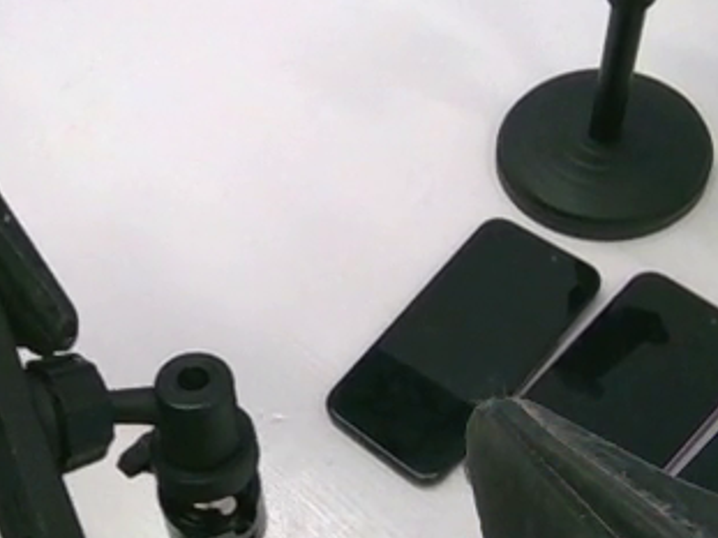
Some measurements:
Operator: Estimate the extra distance from the camera to the surface at (188, 61) compared with the surface at (631, 139). In inches, please. Roughly is fine.
Robot: 4 inches
Operator: Seen from the camera, which is farther off, the surface at (282, 188) or the surface at (359, 384)?
Robot: the surface at (282, 188)
Operator: Work out how far the surface at (435, 178) is from the surface at (359, 384). In inches, please. Roughly is fine.
Robot: 5 inches
